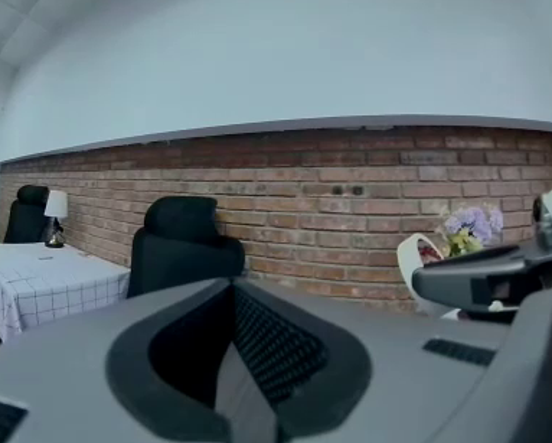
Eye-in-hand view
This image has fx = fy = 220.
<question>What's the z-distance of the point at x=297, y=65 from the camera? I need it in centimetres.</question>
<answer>~65.9 cm</answer>
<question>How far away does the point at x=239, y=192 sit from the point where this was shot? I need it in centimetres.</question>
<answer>~86.5 cm</answer>
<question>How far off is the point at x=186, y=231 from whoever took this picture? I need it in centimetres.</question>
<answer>~77.6 cm</answer>
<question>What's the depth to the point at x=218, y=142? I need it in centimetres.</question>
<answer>~87.4 cm</answer>
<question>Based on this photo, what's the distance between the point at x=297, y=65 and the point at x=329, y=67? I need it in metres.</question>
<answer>~0.113 m</answer>
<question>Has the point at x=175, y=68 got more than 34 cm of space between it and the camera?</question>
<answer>yes</answer>
